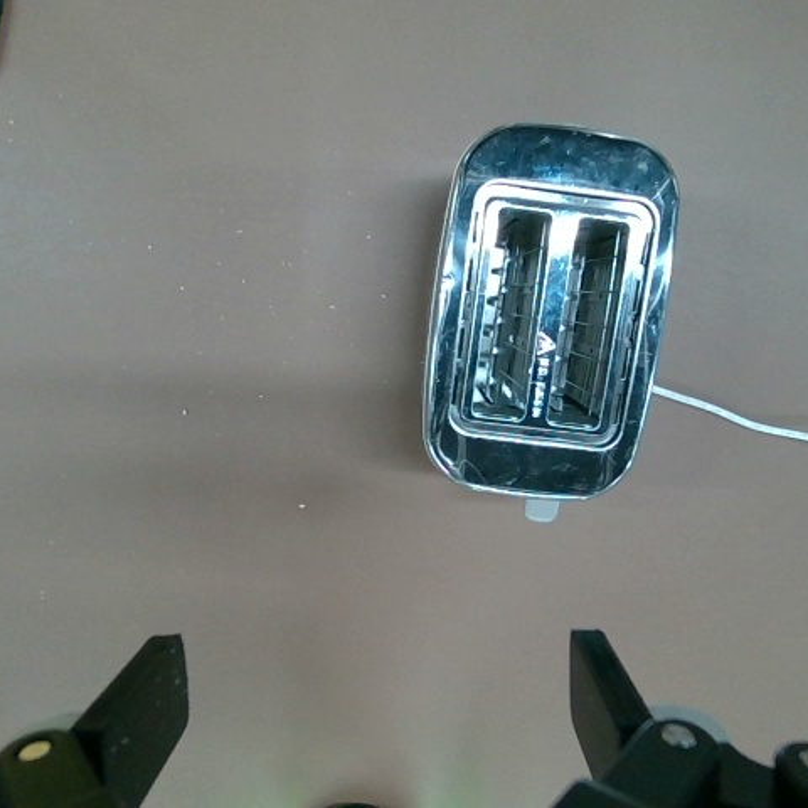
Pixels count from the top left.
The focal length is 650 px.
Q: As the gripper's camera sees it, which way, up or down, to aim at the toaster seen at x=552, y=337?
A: up
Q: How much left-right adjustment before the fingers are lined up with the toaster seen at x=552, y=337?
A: 4.0 inches right
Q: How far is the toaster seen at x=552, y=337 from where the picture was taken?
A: about 17.0 inches
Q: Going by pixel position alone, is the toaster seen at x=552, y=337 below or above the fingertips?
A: above
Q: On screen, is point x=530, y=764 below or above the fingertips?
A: below
